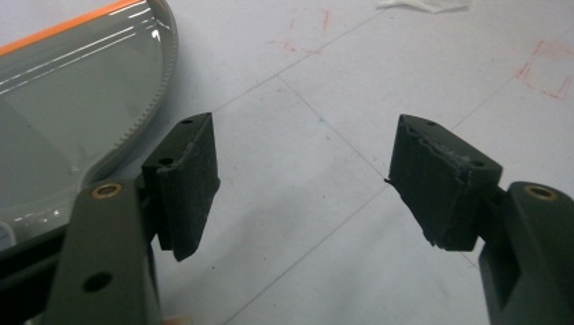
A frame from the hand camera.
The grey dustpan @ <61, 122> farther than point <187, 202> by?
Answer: Roughly 85 millimetres
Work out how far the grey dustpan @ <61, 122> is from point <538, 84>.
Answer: Roughly 280 millimetres
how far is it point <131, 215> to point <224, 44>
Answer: Roughly 155 millimetres
